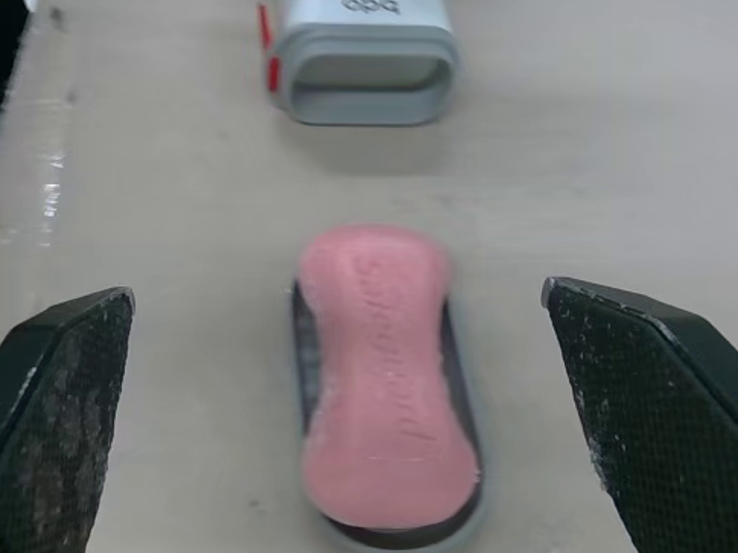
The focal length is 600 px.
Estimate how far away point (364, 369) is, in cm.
16.8
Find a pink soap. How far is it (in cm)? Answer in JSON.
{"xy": [390, 457], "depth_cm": 15.8}
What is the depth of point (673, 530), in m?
0.069
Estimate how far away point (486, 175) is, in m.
0.238
